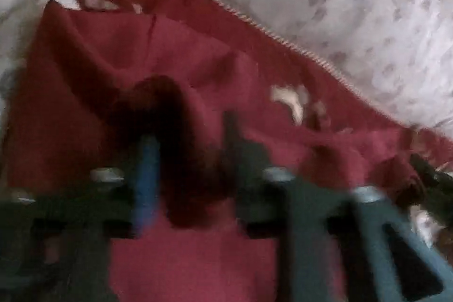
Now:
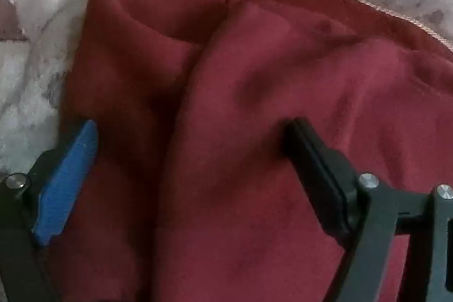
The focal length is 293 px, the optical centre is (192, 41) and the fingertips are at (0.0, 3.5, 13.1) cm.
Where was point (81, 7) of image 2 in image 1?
[33, 12]
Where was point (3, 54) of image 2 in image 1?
out of view
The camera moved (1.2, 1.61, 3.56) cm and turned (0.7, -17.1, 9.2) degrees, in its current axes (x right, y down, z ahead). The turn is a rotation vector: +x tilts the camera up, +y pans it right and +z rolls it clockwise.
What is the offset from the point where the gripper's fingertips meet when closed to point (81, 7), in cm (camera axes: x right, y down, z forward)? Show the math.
In image 1: (33, 12)
Lens distortion: too large to triangulate
Depth by eye ≈ 16.6 cm
Right of the camera ≈ -6.6 cm
Down from the camera ≈ -2.0 cm
Offset = (right, down, depth) - fingertips = (-6.6, -2.0, 16.6) - (0.0, 3.5, 13.1) = (-6.6, -5.5, 3.5) cm
Between the fingers? no
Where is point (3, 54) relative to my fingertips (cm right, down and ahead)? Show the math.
In image 1: out of view, so can't triangulate
Depth by eye ≈ 14.8 cm
Right of the camera ≈ -11.2 cm
Down from the camera ≈ 0.7 cm
Offset = (right, down, depth) - fingertips = (-11.2, 0.7, 14.8) - (0.0, 3.5, 13.1) = (-11.2, -2.8, 1.7) cm
Between the fingers? no
